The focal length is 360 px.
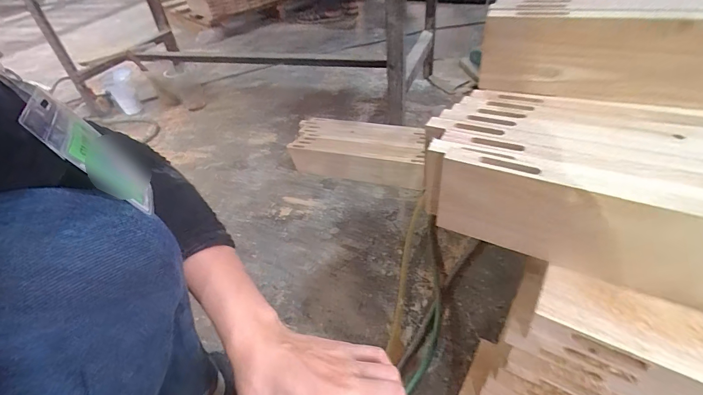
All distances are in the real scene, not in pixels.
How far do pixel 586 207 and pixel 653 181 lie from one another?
0.175 feet

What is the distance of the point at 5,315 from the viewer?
16.8 cm

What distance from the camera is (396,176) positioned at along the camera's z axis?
0.864m

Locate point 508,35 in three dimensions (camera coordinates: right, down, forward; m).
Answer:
(0.164, -0.169, 0.372)

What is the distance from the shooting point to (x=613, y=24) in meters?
0.331

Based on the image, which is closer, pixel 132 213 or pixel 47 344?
pixel 47 344

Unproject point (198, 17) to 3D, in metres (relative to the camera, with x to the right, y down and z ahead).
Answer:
(-0.953, -1.122, 2.218)

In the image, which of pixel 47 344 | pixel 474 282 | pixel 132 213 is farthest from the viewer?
pixel 474 282

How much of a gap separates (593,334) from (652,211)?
9.4 centimetres

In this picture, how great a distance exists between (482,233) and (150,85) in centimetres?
146.8

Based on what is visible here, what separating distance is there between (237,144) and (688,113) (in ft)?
3.433

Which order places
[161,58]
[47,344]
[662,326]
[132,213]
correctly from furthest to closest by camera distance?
[161,58] > [662,326] > [132,213] > [47,344]

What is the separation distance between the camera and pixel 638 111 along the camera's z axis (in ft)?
1.122

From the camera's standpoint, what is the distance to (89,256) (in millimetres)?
189

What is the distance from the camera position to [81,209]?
0.663ft

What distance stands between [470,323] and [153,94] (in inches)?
55.24

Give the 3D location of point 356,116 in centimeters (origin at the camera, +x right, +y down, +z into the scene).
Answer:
(1.7, -28.3, 124.5)

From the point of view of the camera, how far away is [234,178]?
3.262 feet

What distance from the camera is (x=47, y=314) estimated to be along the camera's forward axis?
0.175 m

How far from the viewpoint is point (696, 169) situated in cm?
27.0

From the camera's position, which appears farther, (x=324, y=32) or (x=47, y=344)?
(x=324, y=32)

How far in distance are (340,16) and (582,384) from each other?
2.239m
